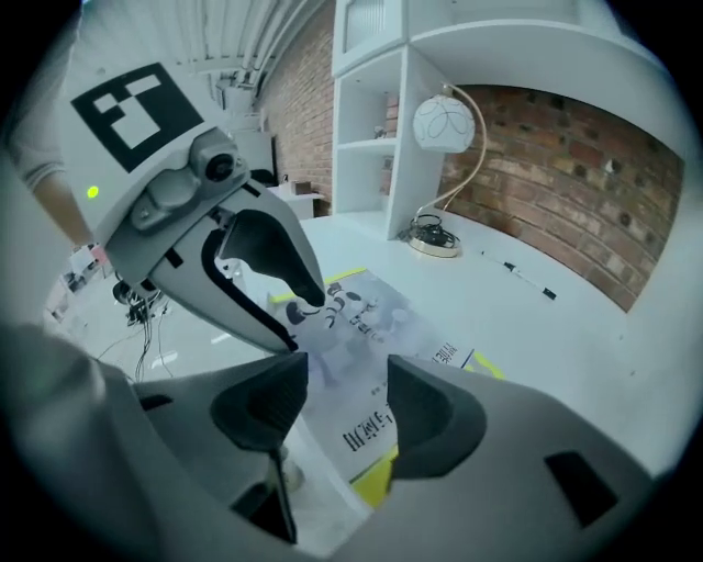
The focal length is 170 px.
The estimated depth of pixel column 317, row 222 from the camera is 56 centimetres.
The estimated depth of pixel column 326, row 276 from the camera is 29 centimetres.
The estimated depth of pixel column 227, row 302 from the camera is 8 centimetres.
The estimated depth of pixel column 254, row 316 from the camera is 9 centimetres.
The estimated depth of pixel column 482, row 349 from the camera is 17 centimetres.
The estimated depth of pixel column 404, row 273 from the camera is 31 centimetres.
